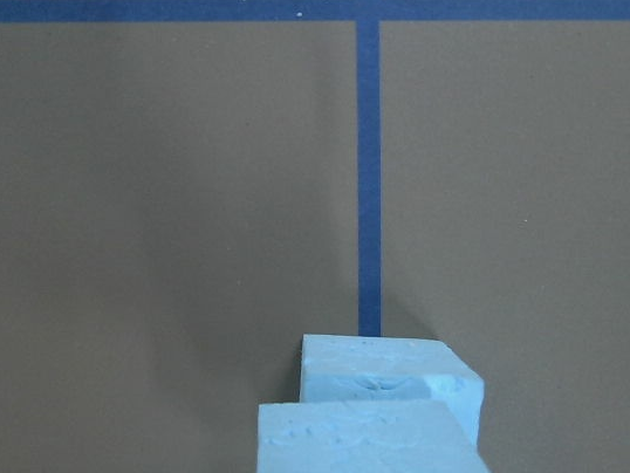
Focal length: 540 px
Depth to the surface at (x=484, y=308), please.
9.3 inches.
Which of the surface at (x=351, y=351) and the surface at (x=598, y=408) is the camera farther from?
The surface at (x=598, y=408).
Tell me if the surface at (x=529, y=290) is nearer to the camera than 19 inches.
Yes.
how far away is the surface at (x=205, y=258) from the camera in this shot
9.1 inches.
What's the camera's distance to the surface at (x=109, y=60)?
8.9 inches.
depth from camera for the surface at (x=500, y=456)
9.4 inches.
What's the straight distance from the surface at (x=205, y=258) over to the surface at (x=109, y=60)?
3.6 inches.
